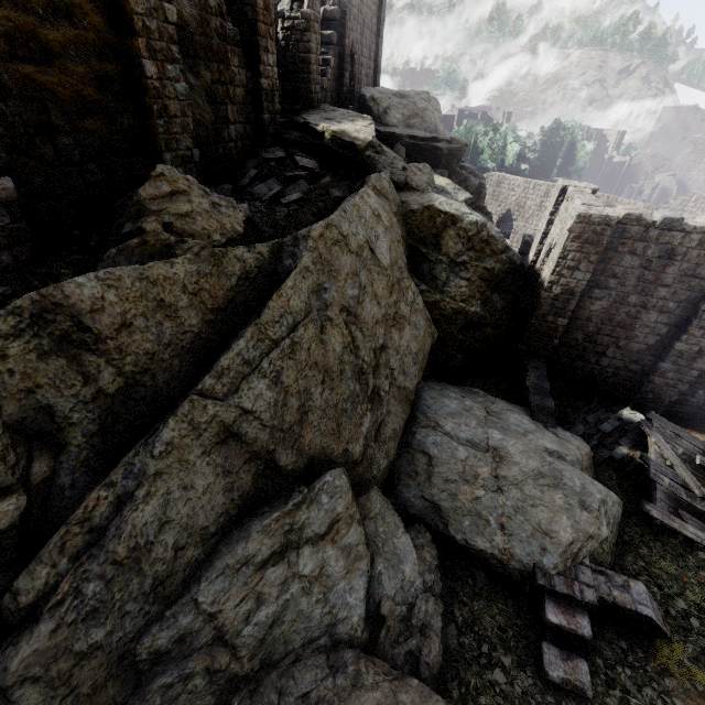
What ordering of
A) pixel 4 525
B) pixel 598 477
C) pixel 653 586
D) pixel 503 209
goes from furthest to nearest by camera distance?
1. pixel 503 209
2. pixel 598 477
3. pixel 653 586
4. pixel 4 525

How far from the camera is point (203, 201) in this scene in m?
6.77

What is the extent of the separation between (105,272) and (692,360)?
729 inches

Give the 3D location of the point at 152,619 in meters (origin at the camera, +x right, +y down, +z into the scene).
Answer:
(-2.73, 3.65, 4.82)

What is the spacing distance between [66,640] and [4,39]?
8.14m

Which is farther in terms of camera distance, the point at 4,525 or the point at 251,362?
the point at 251,362

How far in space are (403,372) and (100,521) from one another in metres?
8.00

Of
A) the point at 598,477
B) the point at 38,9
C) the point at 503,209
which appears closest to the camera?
the point at 38,9

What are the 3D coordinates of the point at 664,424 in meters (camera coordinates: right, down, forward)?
(10.79, 2.49, 12.18)

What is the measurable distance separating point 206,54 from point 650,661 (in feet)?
58.3

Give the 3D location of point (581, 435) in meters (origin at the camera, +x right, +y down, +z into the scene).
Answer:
(8.62, 3.14, 13.29)

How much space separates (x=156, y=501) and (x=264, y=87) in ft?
41.7

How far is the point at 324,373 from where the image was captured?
790cm

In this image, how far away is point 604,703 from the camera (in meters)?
6.92

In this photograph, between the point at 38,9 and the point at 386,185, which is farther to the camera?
the point at 386,185

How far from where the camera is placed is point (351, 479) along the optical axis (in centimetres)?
841

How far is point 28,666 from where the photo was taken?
11.9 feet

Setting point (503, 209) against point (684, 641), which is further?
point (503, 209)

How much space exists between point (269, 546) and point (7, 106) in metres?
8.04

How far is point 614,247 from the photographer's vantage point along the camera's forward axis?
12.6 meters

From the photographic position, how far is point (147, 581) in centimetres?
471

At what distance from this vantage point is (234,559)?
5.59 meters

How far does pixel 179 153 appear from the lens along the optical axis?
27.9ft
